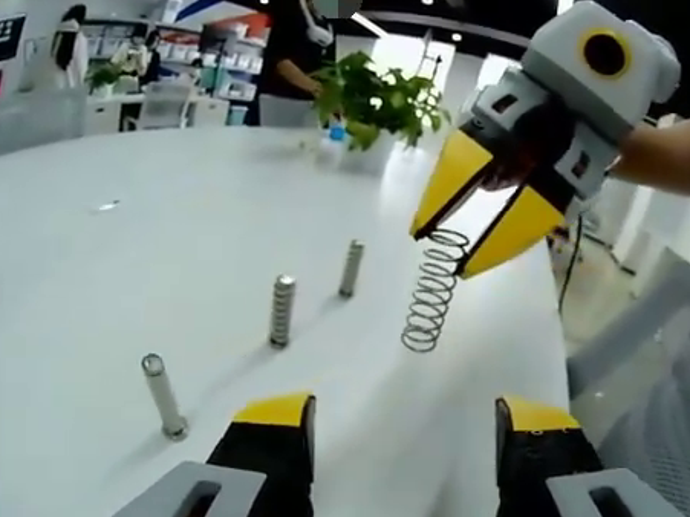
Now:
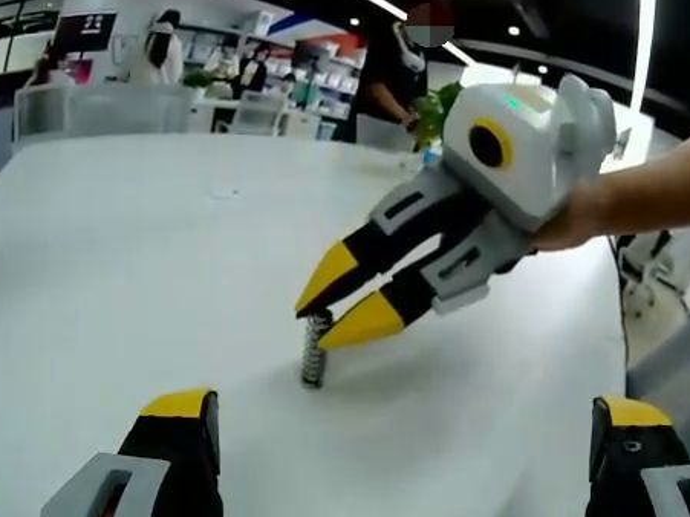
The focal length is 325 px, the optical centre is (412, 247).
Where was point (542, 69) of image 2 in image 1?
[456, 37]
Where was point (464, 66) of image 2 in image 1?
[375, 38]
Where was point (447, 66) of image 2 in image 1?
[355, 39]
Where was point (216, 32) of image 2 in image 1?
[125, 24]
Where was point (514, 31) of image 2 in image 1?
[428, 0]
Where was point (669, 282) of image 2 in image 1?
[596, 237]
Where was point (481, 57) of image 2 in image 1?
[391, 27]
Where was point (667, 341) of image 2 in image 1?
[612, 324]
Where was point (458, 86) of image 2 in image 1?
[361, 56]
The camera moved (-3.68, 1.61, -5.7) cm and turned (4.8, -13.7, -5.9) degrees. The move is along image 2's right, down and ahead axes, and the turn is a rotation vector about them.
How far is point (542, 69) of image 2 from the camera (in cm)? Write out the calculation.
Same point in image 1: (456, 37)
Lens distortion: too large to triangulate
Depth by eye ≈ 430.4 cm
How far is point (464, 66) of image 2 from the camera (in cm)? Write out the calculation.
Same point in image 1: (375, 38)
Lens distortion: too large to triangulate
Depth by eye ≈ 493.7 cm
